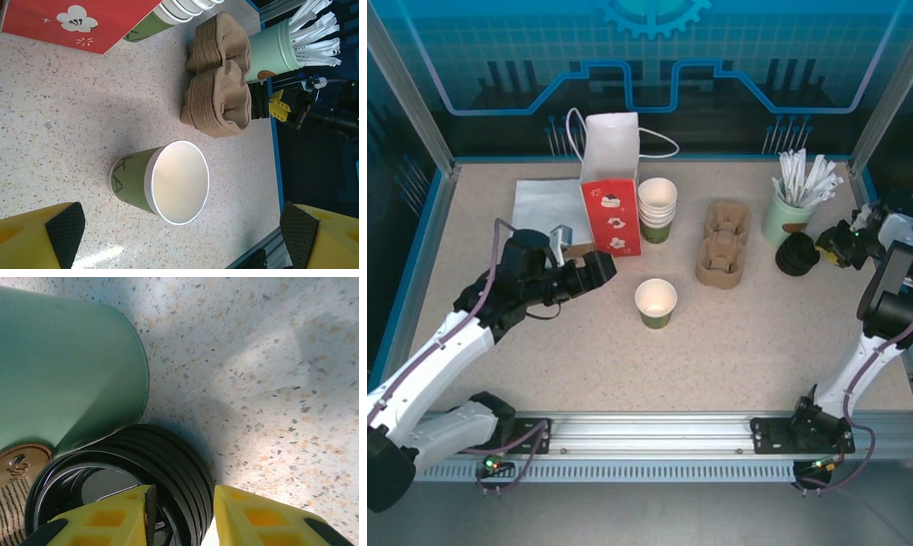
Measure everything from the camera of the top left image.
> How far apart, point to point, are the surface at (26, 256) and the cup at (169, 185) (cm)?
My estimate is 23.2 cm.
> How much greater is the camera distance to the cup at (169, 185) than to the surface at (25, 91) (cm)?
The cup at (169, 185) is farther by 5.7 cm.
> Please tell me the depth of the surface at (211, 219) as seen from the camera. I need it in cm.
It's 43.3 cm away.
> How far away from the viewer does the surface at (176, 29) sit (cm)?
Close to 42.1 cm.
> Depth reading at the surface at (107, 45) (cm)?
That's 27.2 cm.
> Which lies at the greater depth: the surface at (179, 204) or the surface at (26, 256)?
It would be the surface at (179, 204).
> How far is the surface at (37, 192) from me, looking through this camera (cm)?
Approximately 22.9 cm.
